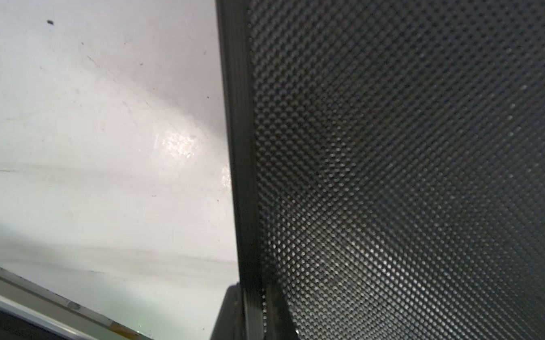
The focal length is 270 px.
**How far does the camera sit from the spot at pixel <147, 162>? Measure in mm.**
The spot at pixel <147, 162> sits about 131 mm away.

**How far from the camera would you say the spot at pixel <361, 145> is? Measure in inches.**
It's 3.1 in away.

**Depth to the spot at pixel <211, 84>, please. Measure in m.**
Around 0.117 m.

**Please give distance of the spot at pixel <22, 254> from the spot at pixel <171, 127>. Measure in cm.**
My estimate is 12.4 cm.

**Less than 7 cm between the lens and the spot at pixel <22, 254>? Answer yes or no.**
No

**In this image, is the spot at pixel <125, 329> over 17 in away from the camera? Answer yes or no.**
No

